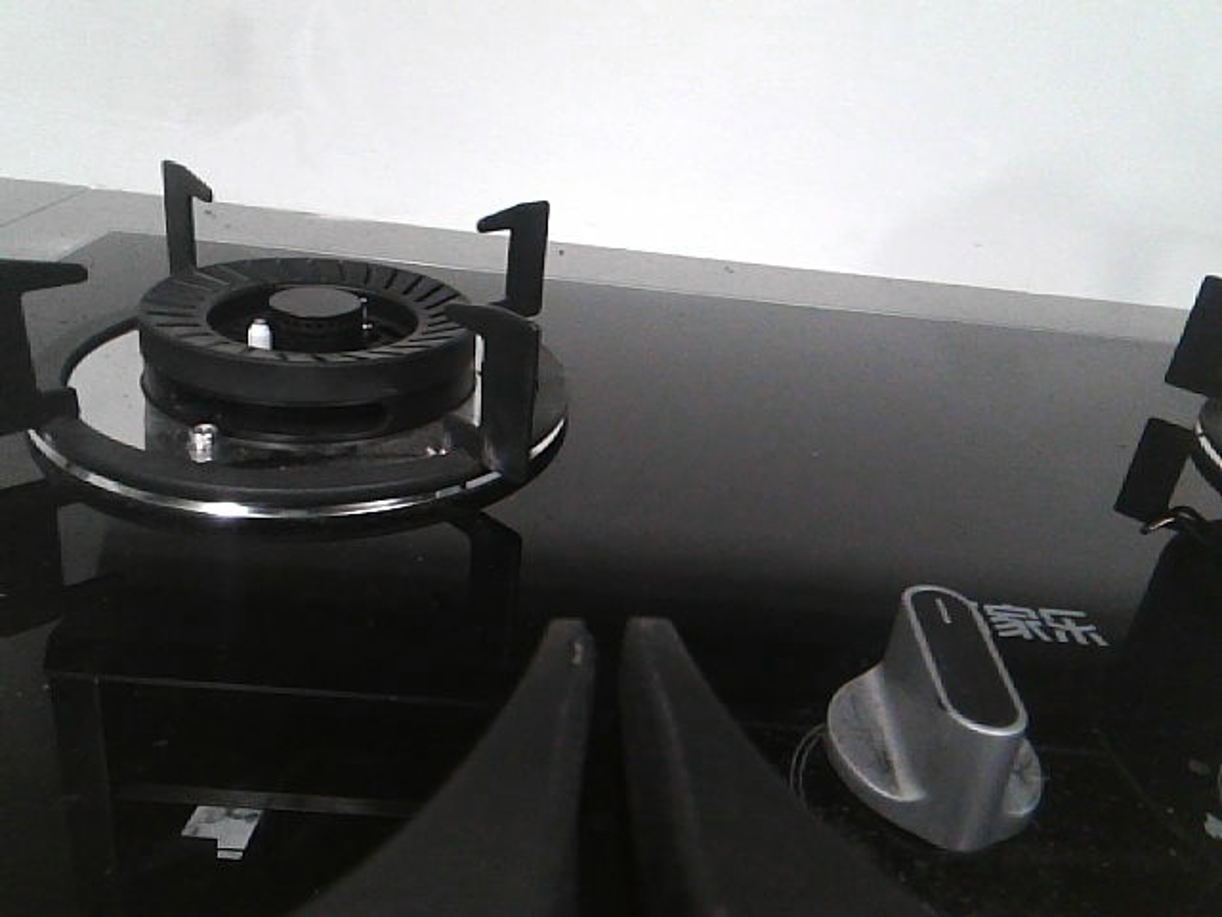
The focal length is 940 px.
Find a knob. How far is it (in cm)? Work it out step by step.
Position in the image: (927, 730)
Edges: (890, 818), (999, 657)
Span in the image = √((999 - 890)² + (818 - 657)²) = 194 px
Real span ≈ 3.8 cm
Distance from the camera = focal length × real span / span in the image = 940 × 3.8 / 194 = 18.4 cm
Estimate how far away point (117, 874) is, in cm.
16.0
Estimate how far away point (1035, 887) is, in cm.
17.9
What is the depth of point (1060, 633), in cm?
25.7
